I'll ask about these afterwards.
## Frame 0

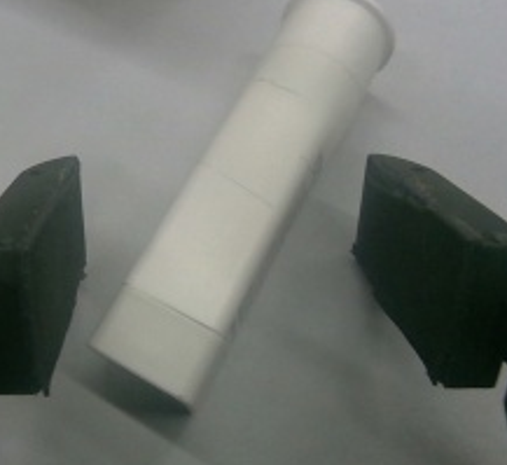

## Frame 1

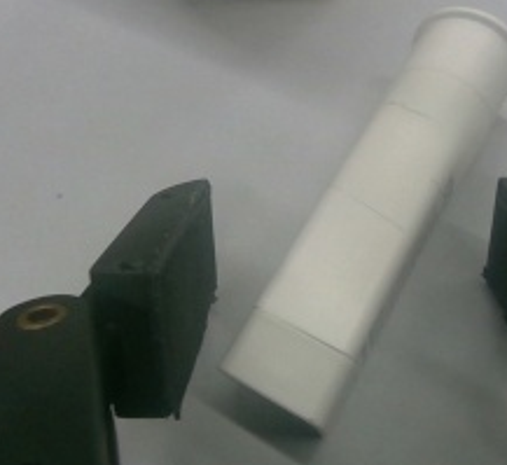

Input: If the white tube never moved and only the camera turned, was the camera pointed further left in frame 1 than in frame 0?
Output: yes
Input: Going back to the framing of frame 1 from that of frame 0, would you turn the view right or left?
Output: left
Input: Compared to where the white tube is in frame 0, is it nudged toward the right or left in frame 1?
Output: right
